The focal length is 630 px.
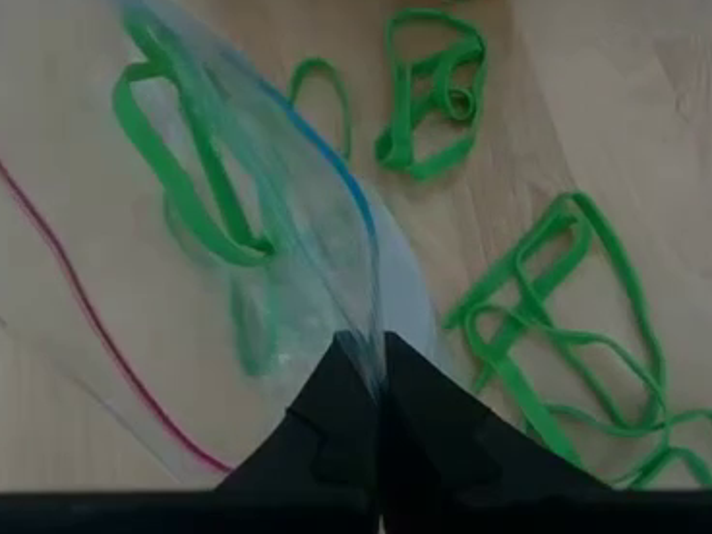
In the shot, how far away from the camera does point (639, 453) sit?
0.196m

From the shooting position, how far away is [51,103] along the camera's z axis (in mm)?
231

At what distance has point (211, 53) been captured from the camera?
0.231m

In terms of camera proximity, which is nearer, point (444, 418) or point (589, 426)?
point (444, 418)

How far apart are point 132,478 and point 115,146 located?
11.8cm

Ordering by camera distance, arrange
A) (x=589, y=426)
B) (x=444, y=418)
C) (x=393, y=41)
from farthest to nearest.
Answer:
(x=393, y=41), (x=589, y=426), (x=444, y=418)

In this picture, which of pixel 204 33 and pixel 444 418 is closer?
pixel 444 418

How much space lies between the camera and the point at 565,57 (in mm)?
224

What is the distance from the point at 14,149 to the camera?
8.97 inches

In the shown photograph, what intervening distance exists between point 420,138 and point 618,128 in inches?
2.64

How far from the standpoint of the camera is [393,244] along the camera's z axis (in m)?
0.213

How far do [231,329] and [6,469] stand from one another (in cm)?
8.9

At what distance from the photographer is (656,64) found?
22.2 centimetres

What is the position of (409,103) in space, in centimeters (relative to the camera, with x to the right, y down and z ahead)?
(1.8, -5.7, 22.0)

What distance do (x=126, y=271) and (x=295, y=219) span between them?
0.205 ft

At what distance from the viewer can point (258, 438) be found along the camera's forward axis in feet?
0.666

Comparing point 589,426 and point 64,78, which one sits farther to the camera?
point 64,78

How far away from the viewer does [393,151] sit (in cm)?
21.6

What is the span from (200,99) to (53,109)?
0.058 meters

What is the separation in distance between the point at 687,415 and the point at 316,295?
0.119m

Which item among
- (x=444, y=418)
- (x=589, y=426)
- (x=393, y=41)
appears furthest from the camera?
(x=393, y=41)

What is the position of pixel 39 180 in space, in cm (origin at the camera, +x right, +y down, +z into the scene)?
(-11.8, -3.2, 22.5)

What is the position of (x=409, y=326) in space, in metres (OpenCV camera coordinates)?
(0.017, 0.019, 0.207)
